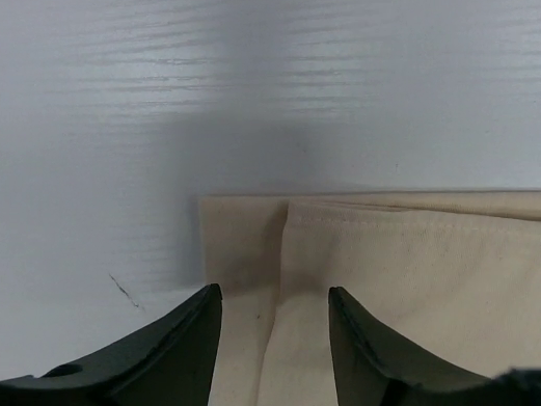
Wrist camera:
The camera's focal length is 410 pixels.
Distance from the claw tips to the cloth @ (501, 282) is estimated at 98 millimetres.
